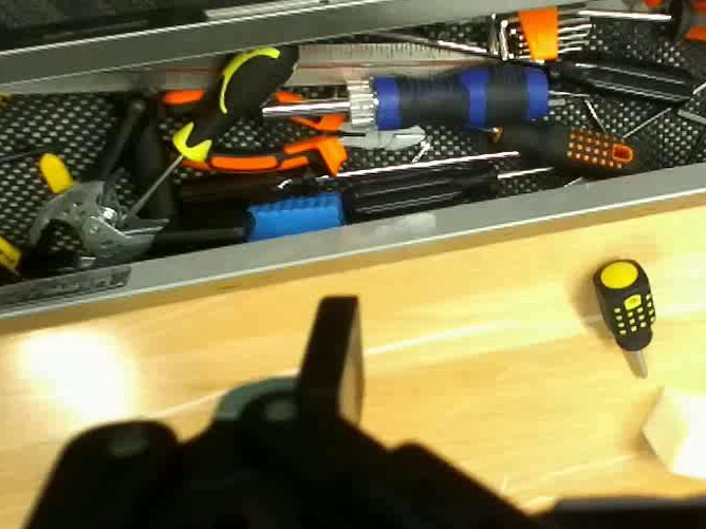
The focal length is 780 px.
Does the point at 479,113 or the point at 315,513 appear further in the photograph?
the point at 479,113

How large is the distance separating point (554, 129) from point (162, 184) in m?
0.308

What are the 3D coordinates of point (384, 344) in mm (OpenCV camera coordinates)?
(24, 61, 588)

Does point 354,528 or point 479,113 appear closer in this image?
point 354,528

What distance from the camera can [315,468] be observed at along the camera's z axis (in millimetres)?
99

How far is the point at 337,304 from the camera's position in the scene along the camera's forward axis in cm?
15.2

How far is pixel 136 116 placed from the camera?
22.92 inches

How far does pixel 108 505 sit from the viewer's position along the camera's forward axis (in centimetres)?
9.6

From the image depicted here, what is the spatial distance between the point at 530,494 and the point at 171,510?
0.606 m

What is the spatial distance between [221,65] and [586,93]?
280 millimetres

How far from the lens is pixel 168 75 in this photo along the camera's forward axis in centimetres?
57.5

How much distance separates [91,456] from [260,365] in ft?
1.525

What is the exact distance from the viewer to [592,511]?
0.092 metres

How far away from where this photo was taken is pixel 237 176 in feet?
2.042

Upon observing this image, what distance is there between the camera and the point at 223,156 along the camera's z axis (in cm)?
60.6

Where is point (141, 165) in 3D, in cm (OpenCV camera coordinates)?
(-15.2, -7.2, 60.2)

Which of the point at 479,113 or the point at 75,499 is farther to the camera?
the point at 479,113
